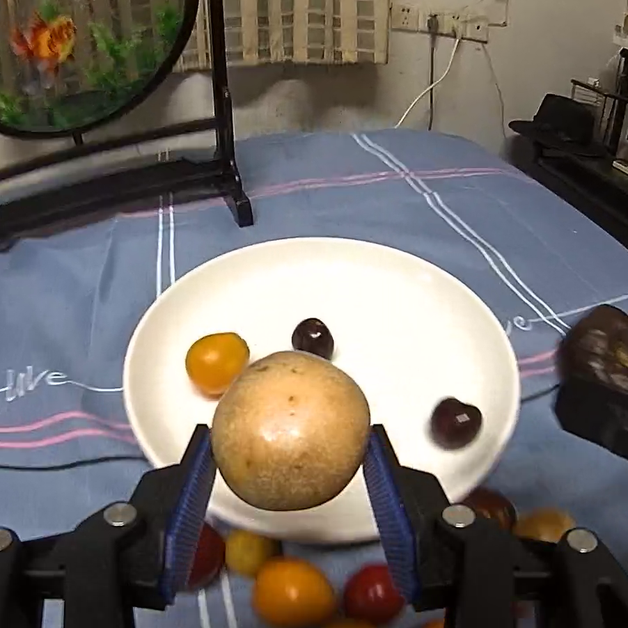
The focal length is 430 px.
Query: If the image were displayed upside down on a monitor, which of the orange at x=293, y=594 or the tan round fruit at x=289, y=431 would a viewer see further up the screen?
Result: the orange
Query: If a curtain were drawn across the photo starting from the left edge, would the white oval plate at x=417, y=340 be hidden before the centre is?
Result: no
